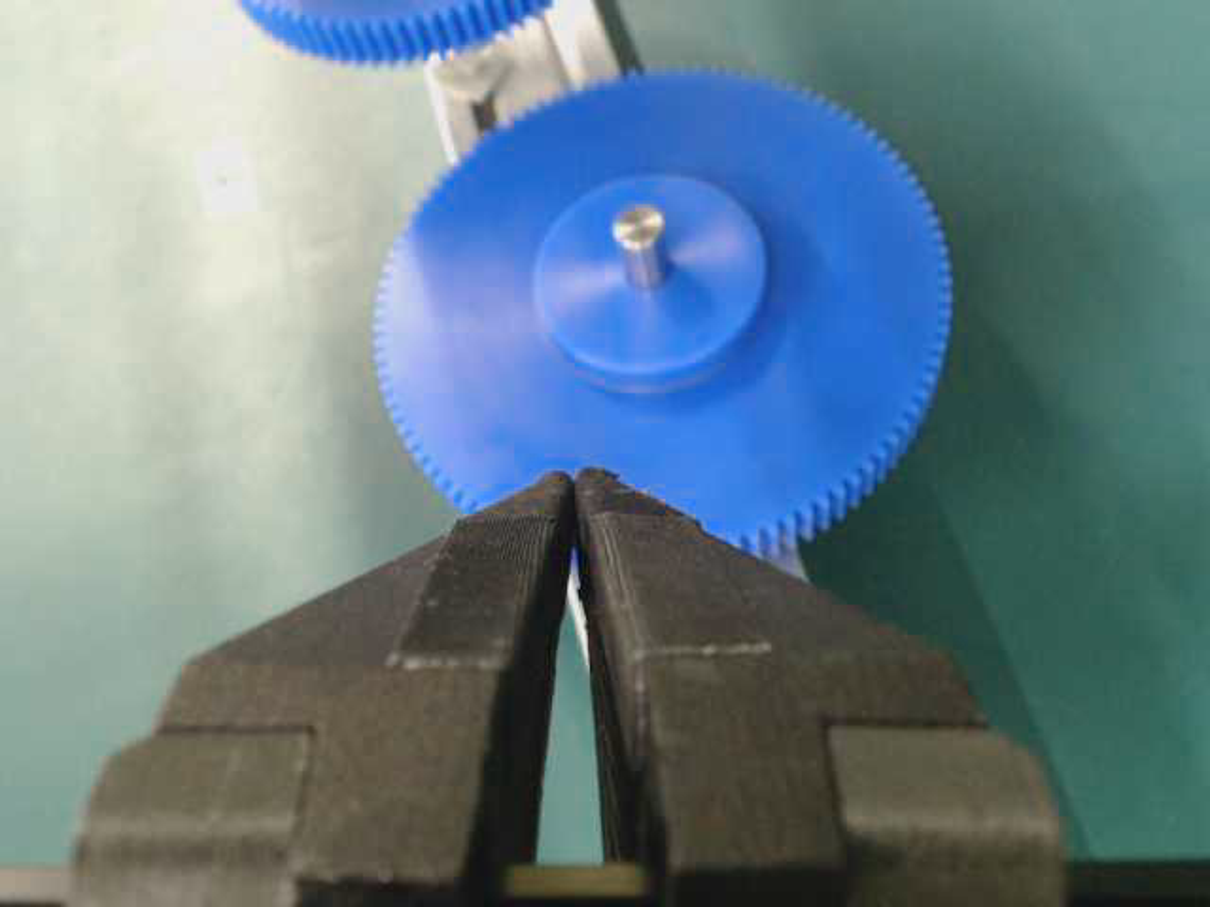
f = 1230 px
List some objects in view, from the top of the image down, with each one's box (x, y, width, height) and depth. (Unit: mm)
1. metal bracket: [424, 0, 213, 163]; 395 mm
2. blue plastic gear: [374, 72, 577, 484]; 301 mm

